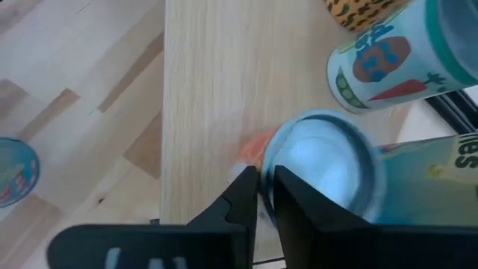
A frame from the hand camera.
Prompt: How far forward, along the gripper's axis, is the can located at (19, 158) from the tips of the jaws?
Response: 3.5 in

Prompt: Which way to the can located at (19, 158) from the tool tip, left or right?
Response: left

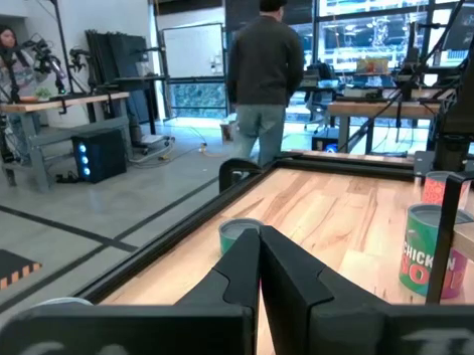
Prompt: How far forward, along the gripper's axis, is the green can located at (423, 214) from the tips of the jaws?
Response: 9.4 in

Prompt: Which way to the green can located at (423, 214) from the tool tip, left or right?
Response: right

